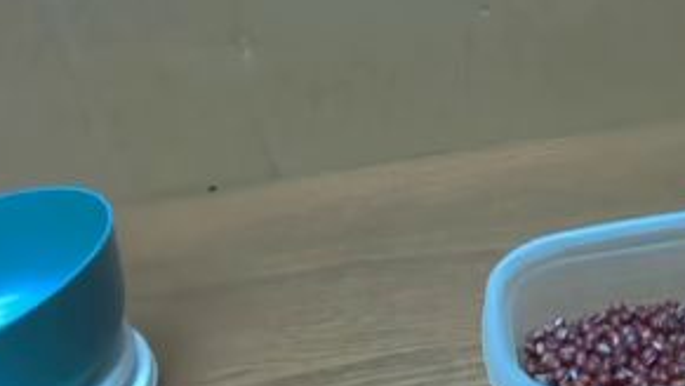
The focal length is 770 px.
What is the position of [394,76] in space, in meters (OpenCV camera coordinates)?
(0.042, -0.093, 0.606)

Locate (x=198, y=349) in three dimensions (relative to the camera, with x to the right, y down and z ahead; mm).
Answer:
(-83, 92, 459)

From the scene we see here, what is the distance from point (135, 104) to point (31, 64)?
88mm

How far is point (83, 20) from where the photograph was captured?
0.619 meters

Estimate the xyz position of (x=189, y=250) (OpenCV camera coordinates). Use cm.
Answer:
(-11.1, 4.2, 57.6)

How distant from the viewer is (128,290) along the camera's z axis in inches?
21.48

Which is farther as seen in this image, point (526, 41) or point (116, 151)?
point (116, 151)

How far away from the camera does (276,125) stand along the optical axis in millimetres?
639

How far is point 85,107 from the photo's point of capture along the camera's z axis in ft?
2.146

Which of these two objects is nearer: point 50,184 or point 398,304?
point 398,304

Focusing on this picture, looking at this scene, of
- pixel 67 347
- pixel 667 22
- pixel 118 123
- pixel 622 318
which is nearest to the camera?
pixel 622 318

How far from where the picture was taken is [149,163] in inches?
26.43

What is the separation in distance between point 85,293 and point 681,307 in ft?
0.871

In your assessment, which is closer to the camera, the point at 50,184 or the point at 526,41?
the point at 526,41

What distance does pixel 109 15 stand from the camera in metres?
0.614

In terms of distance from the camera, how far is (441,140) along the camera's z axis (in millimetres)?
625

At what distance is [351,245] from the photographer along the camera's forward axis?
1.730 ft

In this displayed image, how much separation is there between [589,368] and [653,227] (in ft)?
0.237

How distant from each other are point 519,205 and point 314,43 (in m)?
0.207

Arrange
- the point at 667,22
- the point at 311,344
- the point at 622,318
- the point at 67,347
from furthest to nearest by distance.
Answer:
1. the point at 667,22
2. the point at 311,344
3. the point at 67,347
4. the point at 622,318

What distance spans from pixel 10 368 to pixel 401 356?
18.7cm

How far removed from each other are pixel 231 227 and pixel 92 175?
16.3cm

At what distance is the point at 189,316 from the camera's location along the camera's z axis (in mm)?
494
